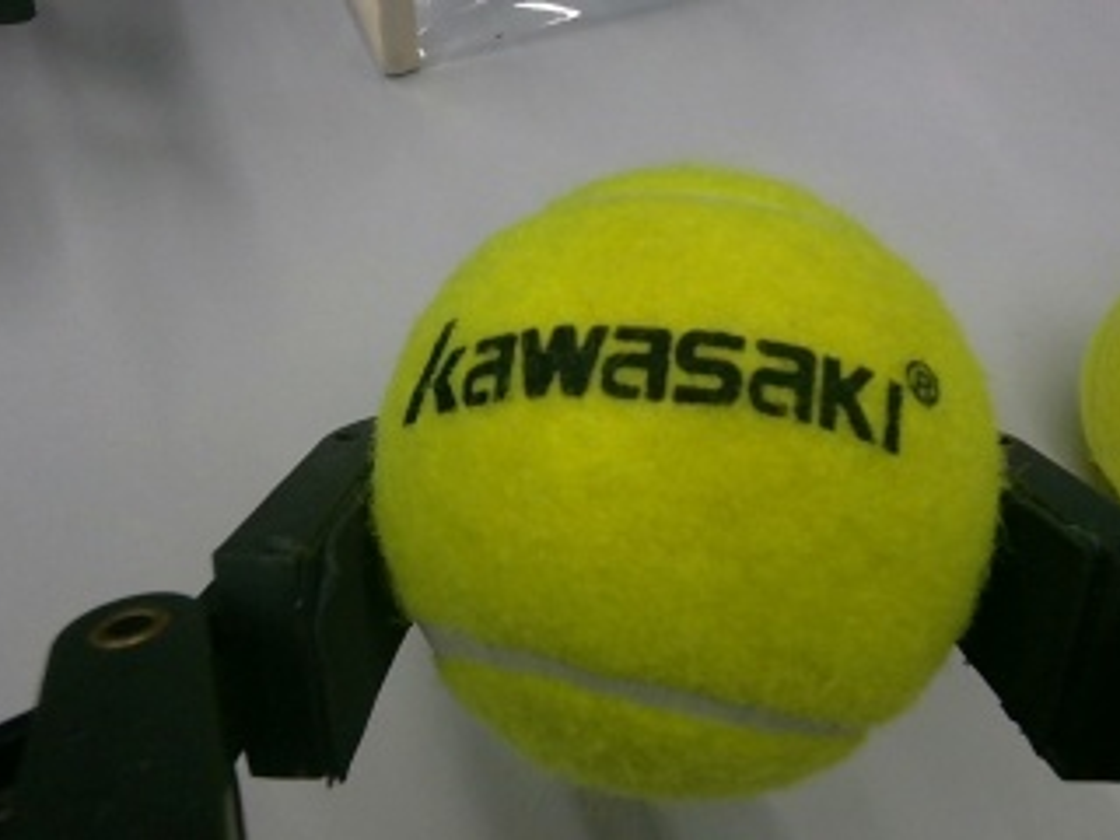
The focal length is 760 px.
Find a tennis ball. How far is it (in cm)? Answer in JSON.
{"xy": [687, 481], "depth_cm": 5.8}
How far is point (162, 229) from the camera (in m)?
0.187
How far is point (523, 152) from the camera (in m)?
0.203
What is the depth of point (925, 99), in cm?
21.7
